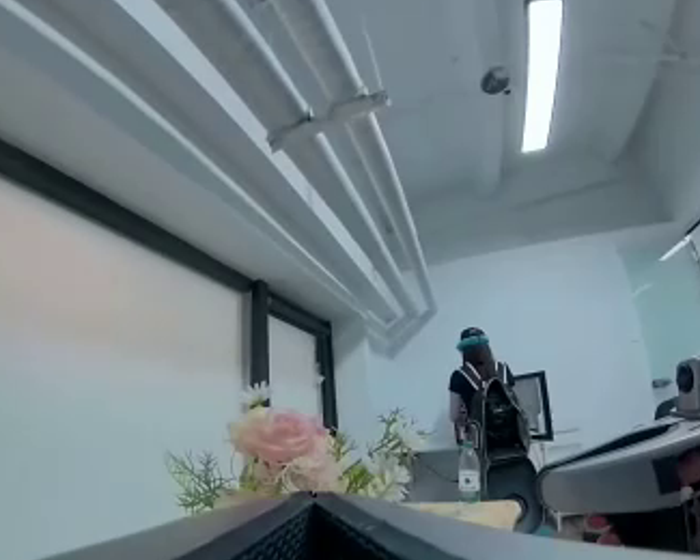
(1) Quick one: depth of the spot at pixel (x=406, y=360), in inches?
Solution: Roughly 125.9 inches
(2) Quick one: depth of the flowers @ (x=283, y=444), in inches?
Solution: Roughly 6.7 inches
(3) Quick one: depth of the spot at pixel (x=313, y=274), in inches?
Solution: Roughly 66.8 inches
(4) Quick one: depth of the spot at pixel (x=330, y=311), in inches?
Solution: Roughly 87.2 inches
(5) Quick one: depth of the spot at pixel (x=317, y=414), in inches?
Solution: Roughly 81.9 inches
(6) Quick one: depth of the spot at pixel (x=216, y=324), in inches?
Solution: Roughly 54.4 inches
